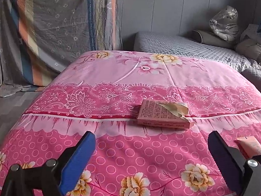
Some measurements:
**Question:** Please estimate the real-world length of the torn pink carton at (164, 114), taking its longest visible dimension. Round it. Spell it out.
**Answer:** Nine centimetres.

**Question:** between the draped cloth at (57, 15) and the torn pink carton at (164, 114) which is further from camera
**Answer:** The draped cloth.

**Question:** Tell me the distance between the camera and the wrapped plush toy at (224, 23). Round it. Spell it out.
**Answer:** One hundred sixty-five centimetres.

